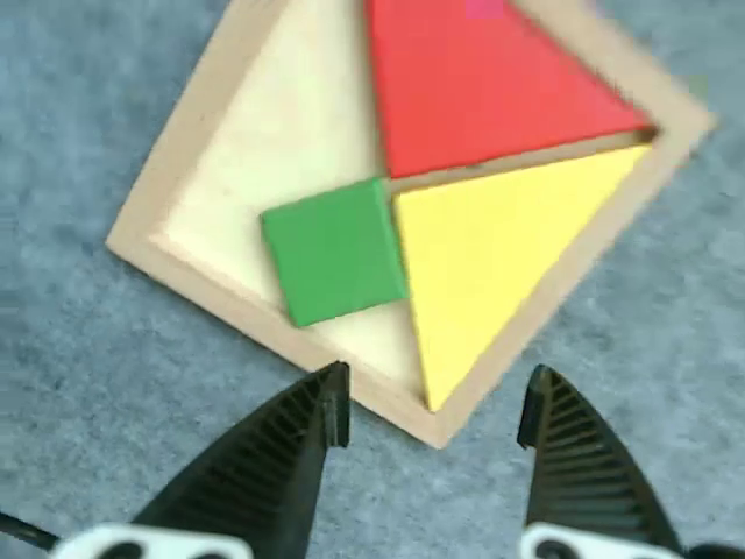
With the gripper opened to 0.05 meters, will the green square fit between the fingers?
(A) Yes
(B) No
Answer:
(A)
